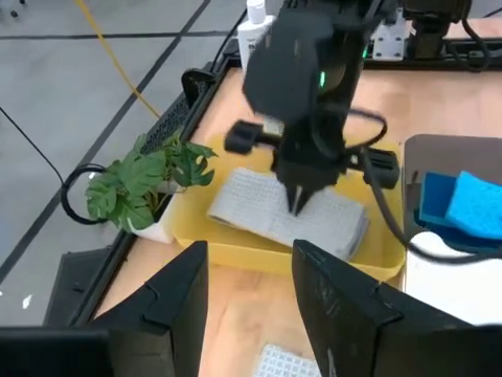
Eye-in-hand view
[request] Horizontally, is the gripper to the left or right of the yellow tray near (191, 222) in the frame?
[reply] right
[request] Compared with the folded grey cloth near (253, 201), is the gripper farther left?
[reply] yes
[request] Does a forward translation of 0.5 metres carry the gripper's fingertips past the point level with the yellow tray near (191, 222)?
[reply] yes
